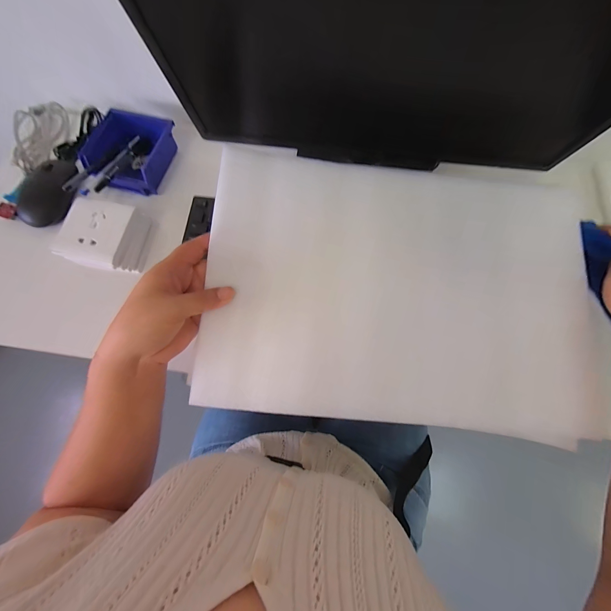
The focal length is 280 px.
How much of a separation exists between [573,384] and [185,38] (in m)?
0.559

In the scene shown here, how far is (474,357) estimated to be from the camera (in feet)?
0.908

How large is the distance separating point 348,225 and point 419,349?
146mm

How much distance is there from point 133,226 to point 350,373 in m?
0.342

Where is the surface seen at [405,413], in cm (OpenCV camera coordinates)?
(9.7, 10.5, 27.0)

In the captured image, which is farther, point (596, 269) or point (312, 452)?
point (312, 452)

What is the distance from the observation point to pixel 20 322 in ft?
1.770

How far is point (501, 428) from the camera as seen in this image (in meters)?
0.265

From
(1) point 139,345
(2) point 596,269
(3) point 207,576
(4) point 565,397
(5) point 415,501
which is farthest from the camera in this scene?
(5) point 415,501

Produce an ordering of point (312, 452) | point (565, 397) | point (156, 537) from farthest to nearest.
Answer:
point (312, 452) > point (565, 397) > point (156, 537)

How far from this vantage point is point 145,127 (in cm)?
45.1

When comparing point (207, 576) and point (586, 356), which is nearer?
point (207, 576)

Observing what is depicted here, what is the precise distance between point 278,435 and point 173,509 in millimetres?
262

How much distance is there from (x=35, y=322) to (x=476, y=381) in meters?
0.753

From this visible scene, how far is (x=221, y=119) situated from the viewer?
1.276 ft

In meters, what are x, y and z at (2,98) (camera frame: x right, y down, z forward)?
(-0.787, -0.536, 0.723)

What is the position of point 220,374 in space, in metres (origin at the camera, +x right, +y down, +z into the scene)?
(-0.080, 0.065, 0.261)

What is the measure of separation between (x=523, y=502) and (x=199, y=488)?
1015 mm

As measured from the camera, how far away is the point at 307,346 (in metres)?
0.278

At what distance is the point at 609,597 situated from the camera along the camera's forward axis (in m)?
0.223

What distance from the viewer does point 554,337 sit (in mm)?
280

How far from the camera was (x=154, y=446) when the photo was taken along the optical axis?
31.4 centimetres
